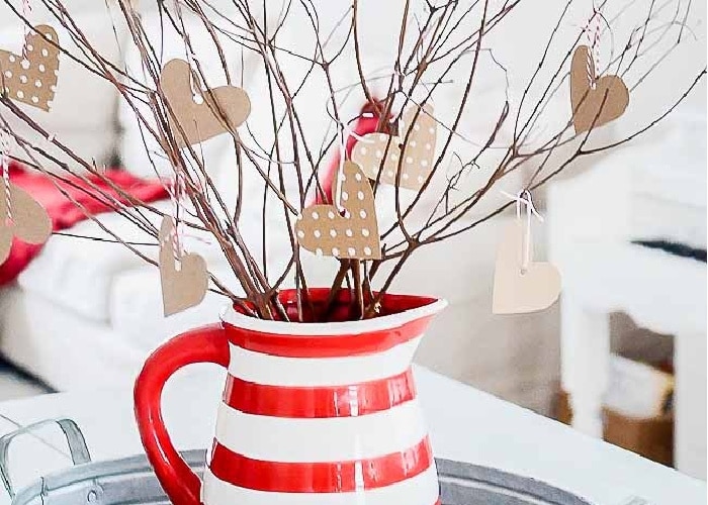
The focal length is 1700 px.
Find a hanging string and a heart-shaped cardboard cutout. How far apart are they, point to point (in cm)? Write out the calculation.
Hanging string: pixel (527, 233), depth: about 104.8 cm
Heart-shaped cardboard cutout: pixel (182, 278), depth: about 96.5 cm
Offset in the image plane: about 20.6 cm
Depth offset = 104.8 - 96.5 = 8.3 cm
Distance = sqrt(offset in the image plane^2 + depth offset^2) = sqrt(20.6^2 + 8.3^2) = 22.2 cm
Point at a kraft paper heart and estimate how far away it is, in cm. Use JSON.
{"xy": [345, 226], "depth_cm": 95.4}
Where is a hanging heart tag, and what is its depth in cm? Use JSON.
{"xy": [522, 269], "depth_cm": 105.8}
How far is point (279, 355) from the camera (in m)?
1.026
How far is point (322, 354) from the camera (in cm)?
102.2
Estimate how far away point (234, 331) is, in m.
1.039
